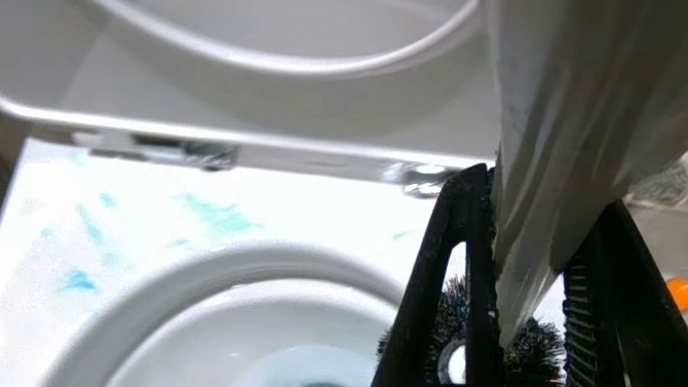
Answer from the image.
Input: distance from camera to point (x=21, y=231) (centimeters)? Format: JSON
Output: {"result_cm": 46.5}
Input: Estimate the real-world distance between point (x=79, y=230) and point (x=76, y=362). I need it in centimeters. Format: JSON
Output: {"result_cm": 8.3}
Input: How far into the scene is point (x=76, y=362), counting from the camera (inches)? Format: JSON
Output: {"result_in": 17.3}
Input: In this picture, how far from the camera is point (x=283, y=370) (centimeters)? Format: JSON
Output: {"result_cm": 55.6}
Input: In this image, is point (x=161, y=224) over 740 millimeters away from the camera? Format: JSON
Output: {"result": false}
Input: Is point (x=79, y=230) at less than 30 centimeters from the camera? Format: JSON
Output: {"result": false}
